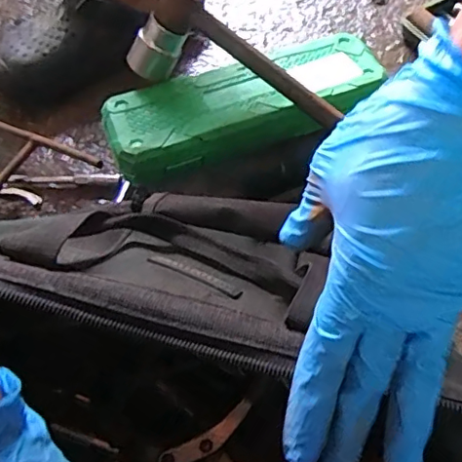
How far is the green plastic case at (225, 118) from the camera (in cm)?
57.2
